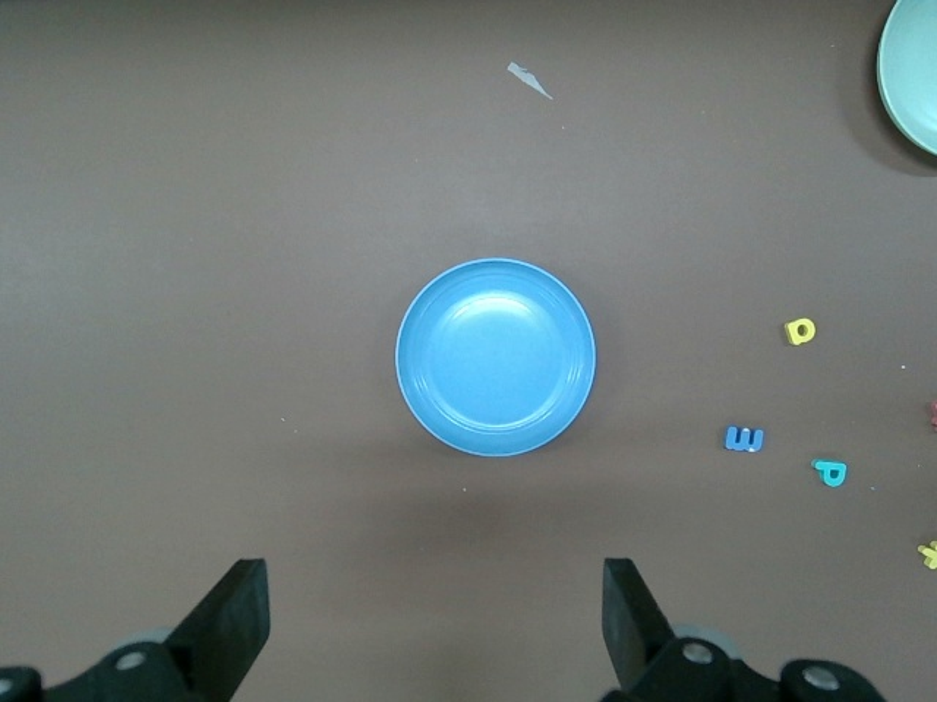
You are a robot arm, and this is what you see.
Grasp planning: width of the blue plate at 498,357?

19.9 centimetres

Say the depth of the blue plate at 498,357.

58.1 centimetres

